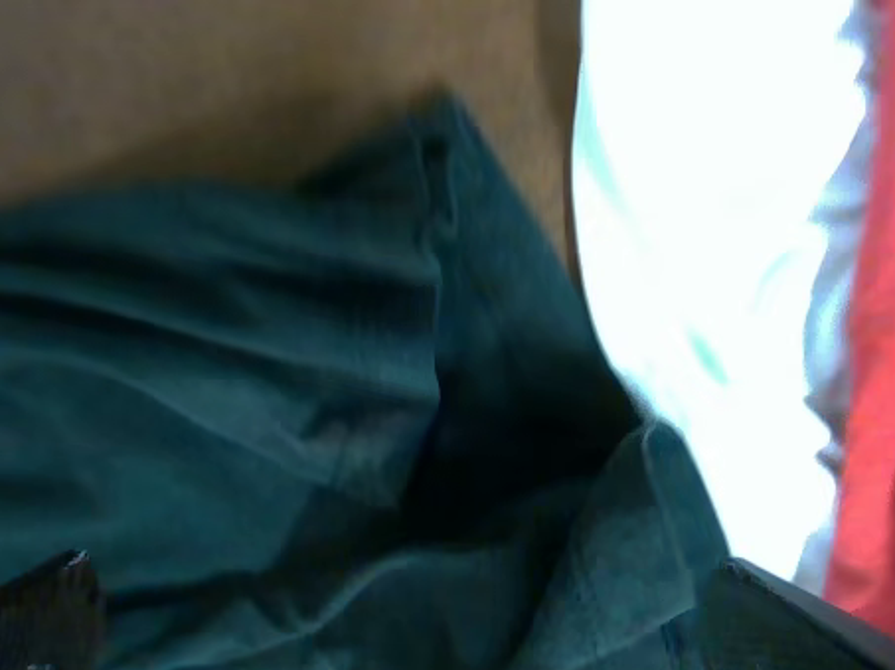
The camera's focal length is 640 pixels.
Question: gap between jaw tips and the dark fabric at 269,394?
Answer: roughly 12.3 centimeters

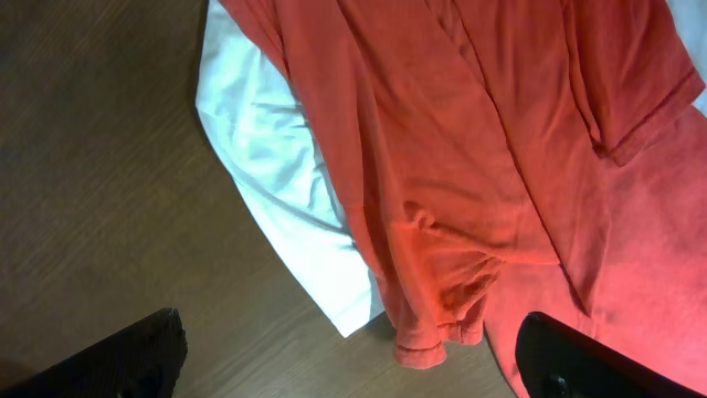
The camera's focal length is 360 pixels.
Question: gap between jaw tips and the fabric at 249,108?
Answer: roughly 20.4 centimeters

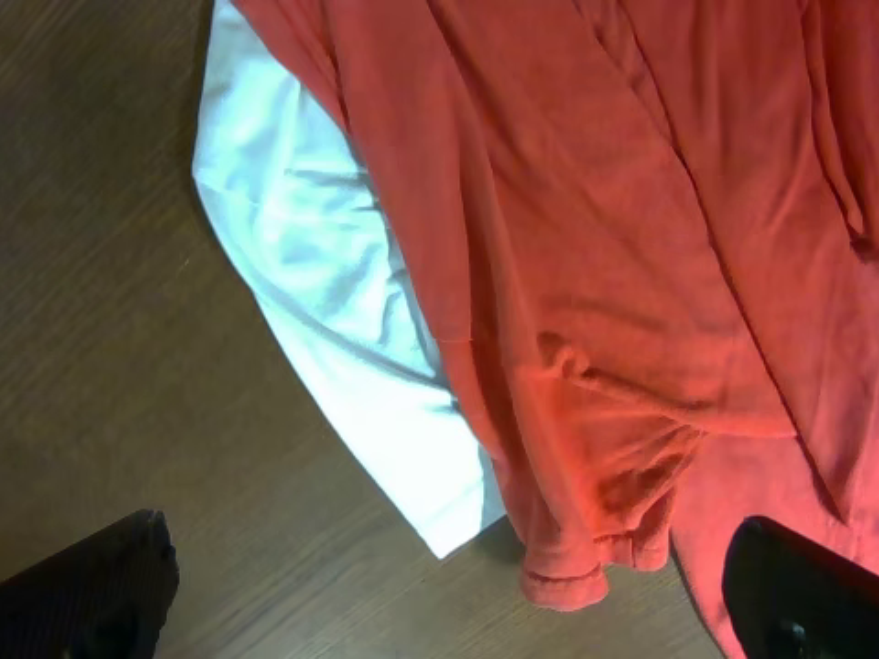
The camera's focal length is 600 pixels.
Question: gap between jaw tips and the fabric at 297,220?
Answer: roughly 19.8 centimeters

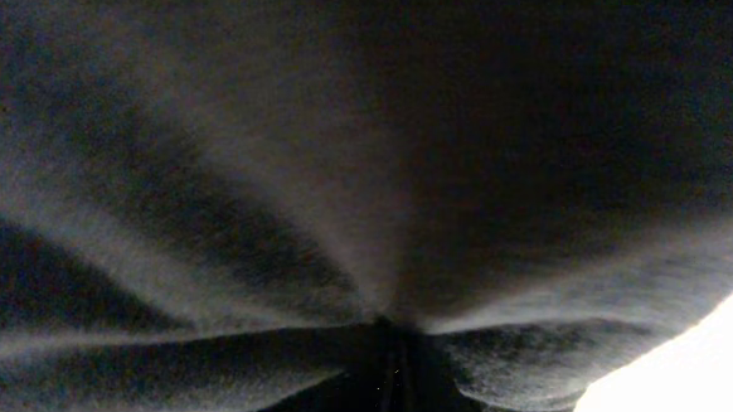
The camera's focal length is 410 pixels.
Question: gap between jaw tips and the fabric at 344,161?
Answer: roughly 4.6 centimeters

